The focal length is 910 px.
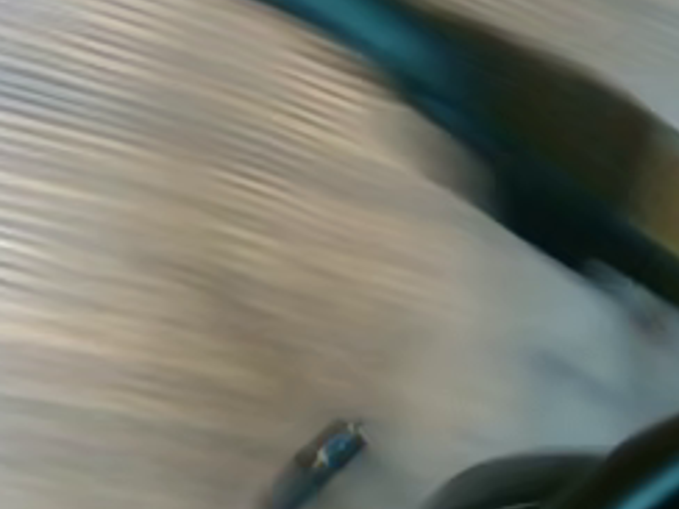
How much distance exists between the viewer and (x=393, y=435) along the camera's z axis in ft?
0.65

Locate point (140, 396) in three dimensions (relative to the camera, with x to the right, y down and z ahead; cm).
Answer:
(-3.9, 2.8, 18.4)

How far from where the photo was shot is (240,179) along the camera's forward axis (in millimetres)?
176

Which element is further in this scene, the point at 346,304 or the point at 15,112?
the point at 346,304

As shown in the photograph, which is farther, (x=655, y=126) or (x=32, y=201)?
(x=655, y=126)

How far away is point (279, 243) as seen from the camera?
0.595 feet

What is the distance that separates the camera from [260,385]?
0.19 meters

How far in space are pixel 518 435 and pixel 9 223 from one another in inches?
4.58

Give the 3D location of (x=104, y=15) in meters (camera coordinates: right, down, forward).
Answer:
(-0.040, -0.041, 0.164)

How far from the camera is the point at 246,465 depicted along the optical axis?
0.19m

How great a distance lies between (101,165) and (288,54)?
3.9cm

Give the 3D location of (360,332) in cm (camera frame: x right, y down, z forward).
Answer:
(0.5, 1.6, 19.0)

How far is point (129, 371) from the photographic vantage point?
0.18 meters

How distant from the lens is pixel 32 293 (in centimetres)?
17.4

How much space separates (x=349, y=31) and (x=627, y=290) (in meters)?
0.09

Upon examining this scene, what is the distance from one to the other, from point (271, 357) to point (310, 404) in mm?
14

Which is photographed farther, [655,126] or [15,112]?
[655,126]

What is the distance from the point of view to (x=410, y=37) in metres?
0.17

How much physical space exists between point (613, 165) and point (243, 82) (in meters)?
0.08

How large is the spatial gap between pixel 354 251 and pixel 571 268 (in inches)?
1.96

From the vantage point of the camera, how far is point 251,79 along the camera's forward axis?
17.2cm
